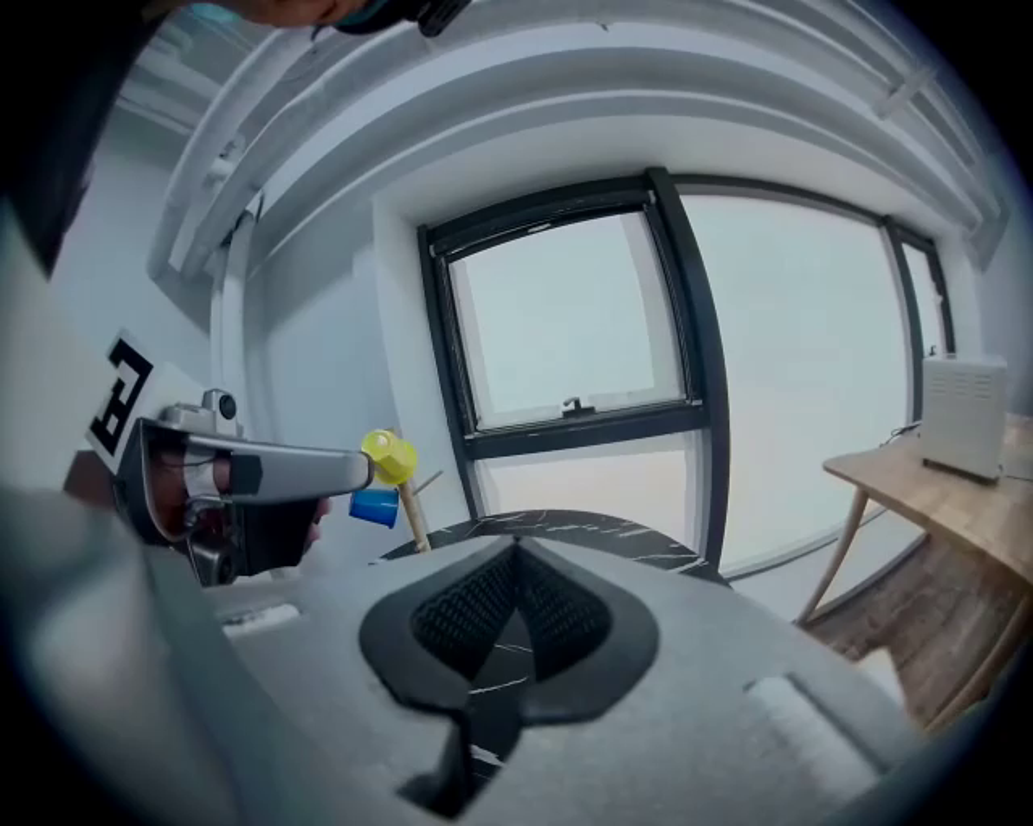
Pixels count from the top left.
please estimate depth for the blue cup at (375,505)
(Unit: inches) about 14.0 inches
